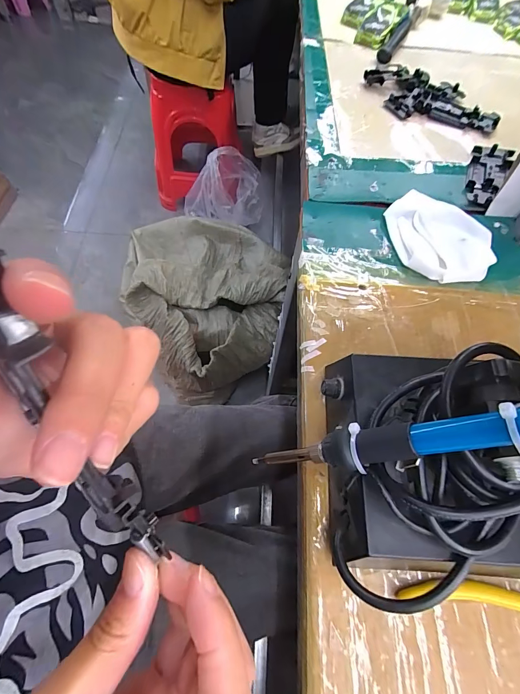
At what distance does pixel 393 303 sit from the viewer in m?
0.31

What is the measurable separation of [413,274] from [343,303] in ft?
0.28

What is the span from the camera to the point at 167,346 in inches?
33.70

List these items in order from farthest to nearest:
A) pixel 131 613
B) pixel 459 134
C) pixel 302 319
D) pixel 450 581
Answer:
pixel 459 134 > pixel 302 319 > pixel 450 581 > pixel 131 613

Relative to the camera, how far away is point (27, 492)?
25.5cm

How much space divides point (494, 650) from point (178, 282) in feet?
2.79

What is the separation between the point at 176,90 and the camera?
3.643 feet

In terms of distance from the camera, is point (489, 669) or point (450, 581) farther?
point (489, 669)

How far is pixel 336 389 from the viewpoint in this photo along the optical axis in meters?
0.23

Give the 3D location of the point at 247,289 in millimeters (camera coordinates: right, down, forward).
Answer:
(-33, -146, 830)

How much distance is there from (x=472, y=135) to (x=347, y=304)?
0.36 metres

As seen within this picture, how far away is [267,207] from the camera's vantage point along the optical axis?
1.44 meters

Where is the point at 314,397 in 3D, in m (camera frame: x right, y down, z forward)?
(0.044, 0.042, 0.269)

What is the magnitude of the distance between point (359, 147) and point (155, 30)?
85.6 cm

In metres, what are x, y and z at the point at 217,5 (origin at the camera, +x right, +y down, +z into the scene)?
(-0.112, -0.901, 0.861)

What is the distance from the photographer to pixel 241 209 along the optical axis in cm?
127.5

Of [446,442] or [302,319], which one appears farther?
[302,319]

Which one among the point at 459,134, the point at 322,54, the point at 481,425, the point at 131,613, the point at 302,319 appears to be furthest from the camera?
the point at 322,54

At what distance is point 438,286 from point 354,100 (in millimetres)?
338

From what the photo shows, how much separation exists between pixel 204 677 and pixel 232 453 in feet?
1.27

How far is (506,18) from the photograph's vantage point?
623mm

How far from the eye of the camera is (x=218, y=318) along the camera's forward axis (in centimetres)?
85.1
